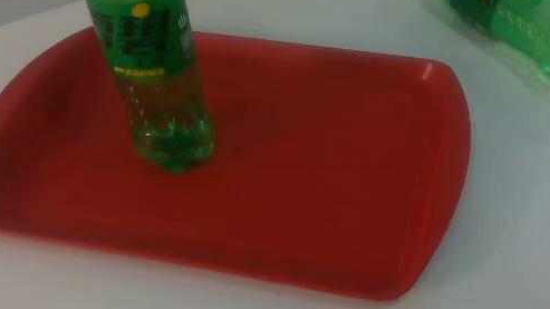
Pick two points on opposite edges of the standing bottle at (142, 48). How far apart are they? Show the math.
Physical span ≈ 5.9 cm
Edge pixels: (108, 60), (191, 32)
Span in the image = √((191 − 108)² + (60 − 32)²) = 88 px
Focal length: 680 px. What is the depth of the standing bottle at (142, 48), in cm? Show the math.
Depth = focal length × physical span ÷ span in the image = 680 × 5.9 ÷ 88 = 45.6 cm
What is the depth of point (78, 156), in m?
0.560
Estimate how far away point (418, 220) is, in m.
0.496
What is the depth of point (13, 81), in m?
0.590
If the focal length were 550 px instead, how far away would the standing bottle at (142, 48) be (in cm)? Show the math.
Depth = focal length × physical span ÷ span in the image = 550 × 5.9 ÷ 88 = 36.9 cm
